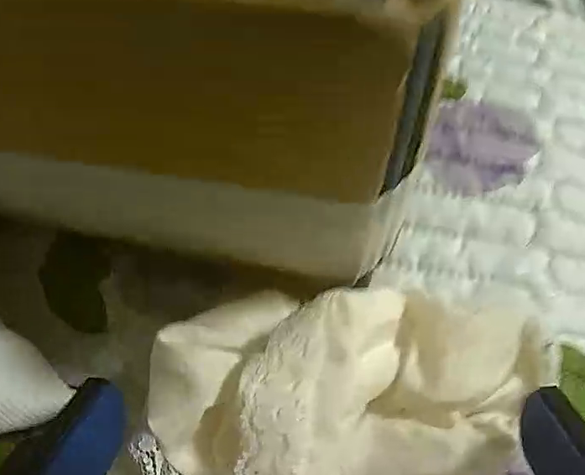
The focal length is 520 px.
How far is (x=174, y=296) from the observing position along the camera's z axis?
0.162 meters

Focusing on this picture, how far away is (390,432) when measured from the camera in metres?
0.105

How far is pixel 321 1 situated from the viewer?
2.21 inches

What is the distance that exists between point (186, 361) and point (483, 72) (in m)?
0.161

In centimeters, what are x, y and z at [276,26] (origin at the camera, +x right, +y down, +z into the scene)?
(-0.2, -2.6, 6.0)

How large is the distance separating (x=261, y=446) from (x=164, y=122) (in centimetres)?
6.4

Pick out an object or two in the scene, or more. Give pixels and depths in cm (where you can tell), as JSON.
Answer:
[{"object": "box", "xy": [124, 96], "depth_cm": 7.9}, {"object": "cream lace-trimmed cloth", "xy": [349, 417]}]

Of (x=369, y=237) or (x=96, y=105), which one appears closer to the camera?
(x=96, y=105)

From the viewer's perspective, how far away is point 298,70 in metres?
0.066

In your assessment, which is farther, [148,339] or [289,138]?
[148,339]

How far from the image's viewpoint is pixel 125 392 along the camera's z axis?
147 millimetres

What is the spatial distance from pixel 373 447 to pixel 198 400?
3.9cm

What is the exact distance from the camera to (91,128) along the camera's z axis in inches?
3.54

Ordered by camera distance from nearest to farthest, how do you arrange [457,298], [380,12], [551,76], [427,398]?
[380,12] → [427,398] → [457,298] → [551,76]

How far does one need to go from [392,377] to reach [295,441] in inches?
0.98

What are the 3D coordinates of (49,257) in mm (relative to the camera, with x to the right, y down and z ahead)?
(-88, 7, 172)

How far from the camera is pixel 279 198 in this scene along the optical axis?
0.321ft

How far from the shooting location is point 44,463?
0.077 meters
